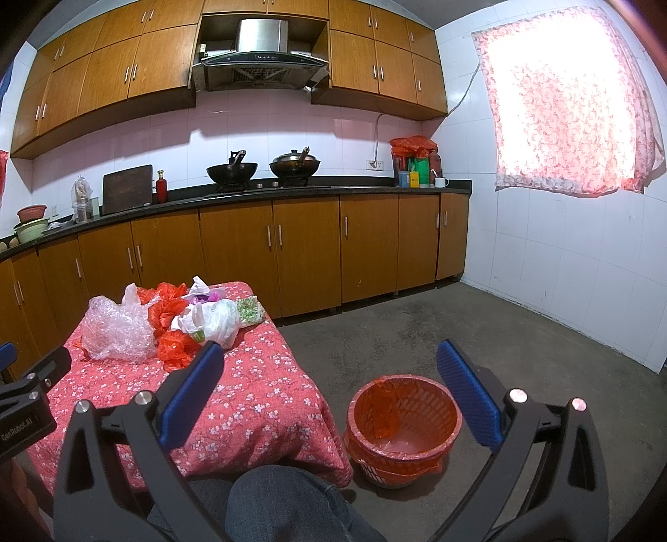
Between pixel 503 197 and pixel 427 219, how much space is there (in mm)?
638

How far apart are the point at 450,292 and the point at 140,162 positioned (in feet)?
8.21

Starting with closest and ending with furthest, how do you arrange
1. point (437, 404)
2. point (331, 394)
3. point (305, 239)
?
point (437, 404) < point (331, 394) < point (305, 239)

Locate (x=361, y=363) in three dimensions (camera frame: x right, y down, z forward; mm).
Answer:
(135, 422, 1127)

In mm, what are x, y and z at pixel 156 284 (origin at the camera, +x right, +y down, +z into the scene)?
(-904, 64, 1091)

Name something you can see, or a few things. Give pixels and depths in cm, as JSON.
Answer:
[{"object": "concrete floor", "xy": [459, 329], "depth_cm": 132.1}]

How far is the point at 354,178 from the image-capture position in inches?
77.77

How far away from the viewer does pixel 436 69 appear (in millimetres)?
1597

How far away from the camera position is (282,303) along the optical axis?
4.652 feet

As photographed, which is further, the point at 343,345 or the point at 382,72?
the point at 382,72

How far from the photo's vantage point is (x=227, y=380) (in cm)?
33.3

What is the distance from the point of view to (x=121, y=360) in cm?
34.0

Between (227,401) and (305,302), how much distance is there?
118.2cm

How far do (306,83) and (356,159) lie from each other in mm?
751

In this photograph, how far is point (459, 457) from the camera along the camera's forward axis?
0.58 metres

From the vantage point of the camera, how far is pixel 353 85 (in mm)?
1403

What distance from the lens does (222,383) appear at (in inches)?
12.88

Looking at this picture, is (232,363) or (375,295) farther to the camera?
(375,295)
